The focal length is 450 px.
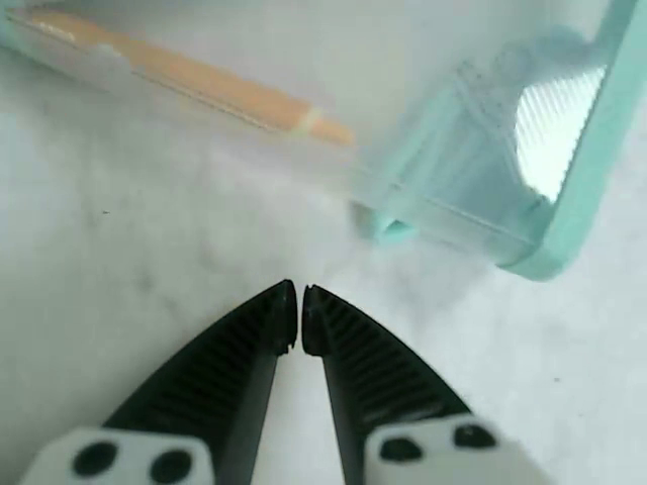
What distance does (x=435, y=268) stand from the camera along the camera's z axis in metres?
0.185

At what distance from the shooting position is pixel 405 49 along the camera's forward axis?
0.639ft

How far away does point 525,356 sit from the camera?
18.5cm

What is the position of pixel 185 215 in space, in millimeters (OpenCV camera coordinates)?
(-57, -11, 177)

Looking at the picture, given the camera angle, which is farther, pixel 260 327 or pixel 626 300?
pixel 626 300

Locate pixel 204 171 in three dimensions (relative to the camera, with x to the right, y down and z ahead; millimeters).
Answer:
(-51, -28, 180)

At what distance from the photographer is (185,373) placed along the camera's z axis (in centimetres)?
9.6

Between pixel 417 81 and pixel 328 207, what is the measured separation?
2.63 inches

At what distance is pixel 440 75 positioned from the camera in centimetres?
19.5

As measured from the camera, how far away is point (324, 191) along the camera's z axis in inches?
7.26

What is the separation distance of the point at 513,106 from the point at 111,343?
0.186 meters

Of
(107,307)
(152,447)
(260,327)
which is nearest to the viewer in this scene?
(152,447)

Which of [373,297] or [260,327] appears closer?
[260,327]

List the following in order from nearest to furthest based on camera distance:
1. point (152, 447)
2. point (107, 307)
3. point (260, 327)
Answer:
point (152, 447), point (260, 327), point (107, 307)

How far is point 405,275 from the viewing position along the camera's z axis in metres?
0.183

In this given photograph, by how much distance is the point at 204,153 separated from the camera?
0.181m

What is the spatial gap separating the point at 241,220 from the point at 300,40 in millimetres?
80

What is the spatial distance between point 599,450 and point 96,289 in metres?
0.204

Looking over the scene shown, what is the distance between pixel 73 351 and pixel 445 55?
0.188m

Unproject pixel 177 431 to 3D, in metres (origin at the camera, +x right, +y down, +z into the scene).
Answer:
(-0.027, 0.033, 0.080)

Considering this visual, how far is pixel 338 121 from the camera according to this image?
0.619 ft

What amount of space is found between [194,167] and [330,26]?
0.271 ft
